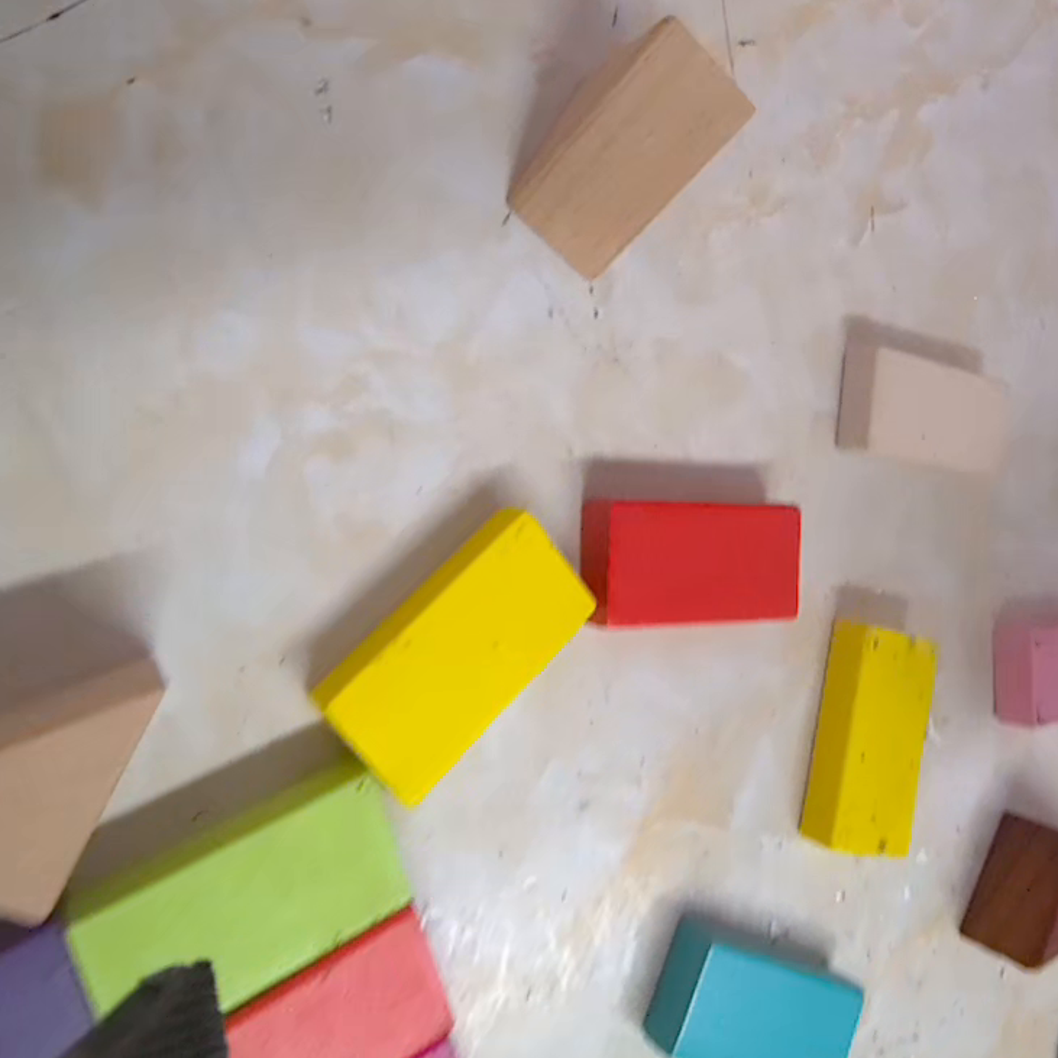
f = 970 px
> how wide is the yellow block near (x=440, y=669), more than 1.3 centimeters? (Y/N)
Y
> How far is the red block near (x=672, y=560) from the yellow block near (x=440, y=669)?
about 6.4 centimeters
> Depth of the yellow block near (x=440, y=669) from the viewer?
about 21.3 centimeters
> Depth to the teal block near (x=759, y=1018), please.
about 25.7 centimeters
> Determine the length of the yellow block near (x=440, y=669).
about 6.0 centimeters
